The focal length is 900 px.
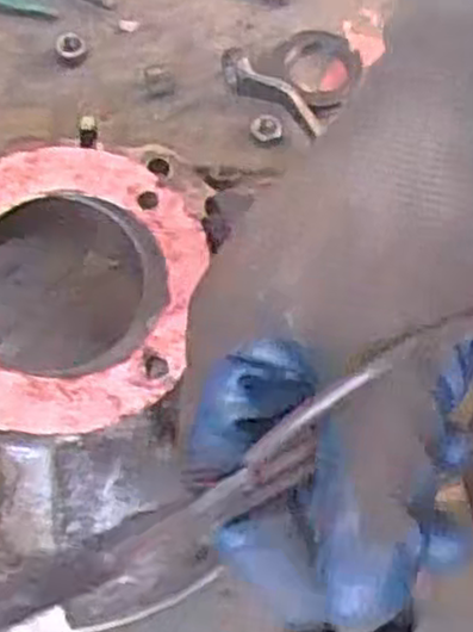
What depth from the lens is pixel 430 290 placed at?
0.217 m

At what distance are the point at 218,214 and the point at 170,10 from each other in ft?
1.033

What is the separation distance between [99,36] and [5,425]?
0.408 m

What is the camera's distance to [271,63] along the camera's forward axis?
723 mm

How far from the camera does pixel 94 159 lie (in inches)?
19.34

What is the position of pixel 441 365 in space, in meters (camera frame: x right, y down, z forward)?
(0.049, 0.012, 0.216)

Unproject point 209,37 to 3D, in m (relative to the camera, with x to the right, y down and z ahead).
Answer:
(-0.023, -0.232, 0.741)

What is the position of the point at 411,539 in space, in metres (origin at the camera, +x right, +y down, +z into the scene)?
(0.039, 0.050, 0.204)

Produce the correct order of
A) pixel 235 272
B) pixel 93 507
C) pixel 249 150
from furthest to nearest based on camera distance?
pixel 249 150 > pixel 93 507 > pixel 235 272

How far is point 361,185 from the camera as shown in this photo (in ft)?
0.743

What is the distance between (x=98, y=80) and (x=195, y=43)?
0.087 meters

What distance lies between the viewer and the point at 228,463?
250 mm

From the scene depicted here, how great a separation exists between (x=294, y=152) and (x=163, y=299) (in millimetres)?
260

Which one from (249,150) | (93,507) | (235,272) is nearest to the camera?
(235,272)

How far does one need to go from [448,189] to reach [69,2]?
0.595 metres

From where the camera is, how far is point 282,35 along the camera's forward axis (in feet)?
2.433

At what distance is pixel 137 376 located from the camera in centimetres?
45.8

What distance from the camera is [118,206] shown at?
488mm

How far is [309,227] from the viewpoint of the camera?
230mm

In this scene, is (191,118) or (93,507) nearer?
(93,507)

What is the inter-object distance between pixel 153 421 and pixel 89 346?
0.662ft
